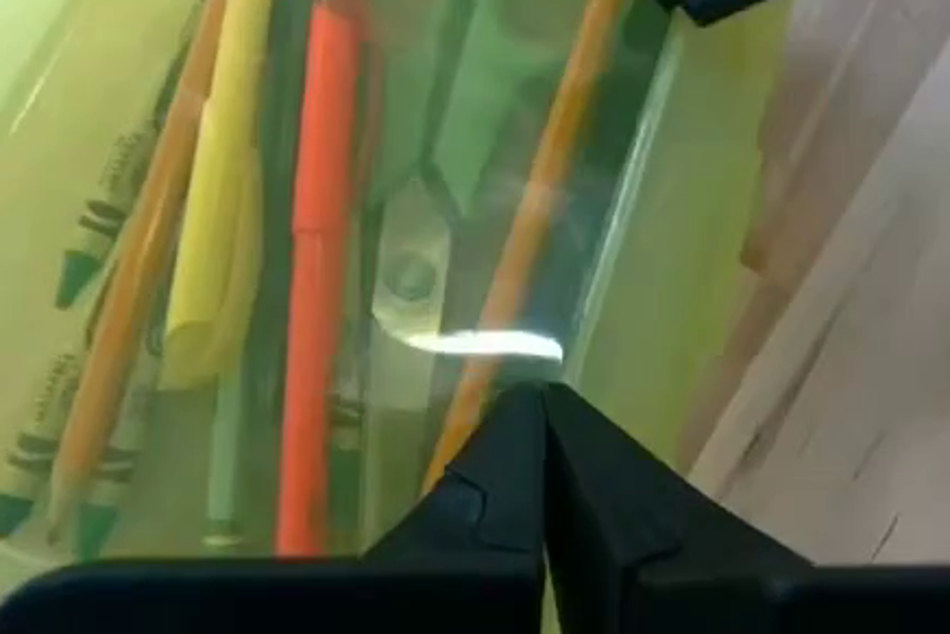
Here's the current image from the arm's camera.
**Question:** How far ahead, along the approach direction, is the lid located at x=1, y=229 from the gripper fingers?
A: 1.4 centimetres
B: 4.8 centimetres
C: 3.2 centimetres
D: 2.1 centimetres
**Answer:** B

**Question:** How far ahead, along the approach direction, is the yellow pen located at x=221, y=184 from the gripper fingers?
A: 2.7 centimetres
B: 5.0 centimetres
**Answer:** B

**Question:** How far ahead, along the approach direction, is the pencil located at x=567, y=118 from the gripper fingers?
A: 6.6 centimetres
B: 3.0 centimetres
C: 14.3 centimetres
**Answer:** A

**Question:** How far ahead, along the approach direction, is the orange-red pen located at x=317, y=229 from the gripper fingers?
A: 4.9 centimetres
B: 1.3 centimetres
C: 2.5 centimetres
**Answer:** A

**Question:** Within 3 centimetres, is the end effector aimed at the yellow pen located at x=221, y=184?
A: No
B: Yes
**Answer:** A

**Question:** Tell me whether the lid located at x=1, y=229 is left or right of the end effector.
A: right
B: left
**Answer:** B

**Question:** gripper to the orange-red pen located at x=317, y=229: go left or go right?
A: right
B: left
**Answer:** B

**Question:** what correction lines the end effector up with the pencil located at x=567, y=118? horizontal and vertical
A: right: 0.8 centimetres; up: 3.9 centimetres
B: right: 0.8 centimetres; down: 3.9 centimetres
**Answer:** A

